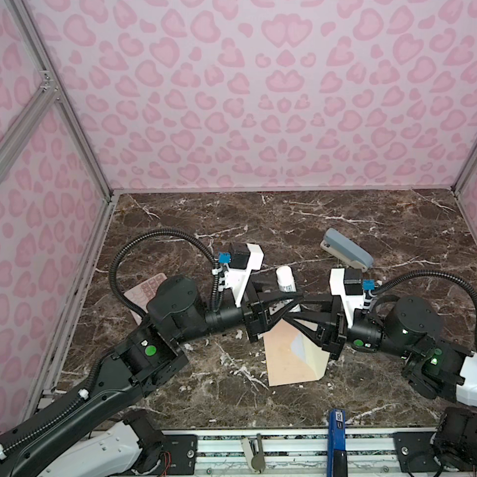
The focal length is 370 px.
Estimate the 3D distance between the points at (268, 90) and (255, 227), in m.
0.399
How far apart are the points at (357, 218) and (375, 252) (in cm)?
13.4
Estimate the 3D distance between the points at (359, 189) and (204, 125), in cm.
55.0
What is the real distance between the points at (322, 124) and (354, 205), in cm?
28.3
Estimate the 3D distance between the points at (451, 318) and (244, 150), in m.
0.745
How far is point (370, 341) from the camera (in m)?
0.577
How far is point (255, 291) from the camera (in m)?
0.567
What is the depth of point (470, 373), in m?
0.526
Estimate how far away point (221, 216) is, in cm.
116.9
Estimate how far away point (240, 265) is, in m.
0.538
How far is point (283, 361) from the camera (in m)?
0.869
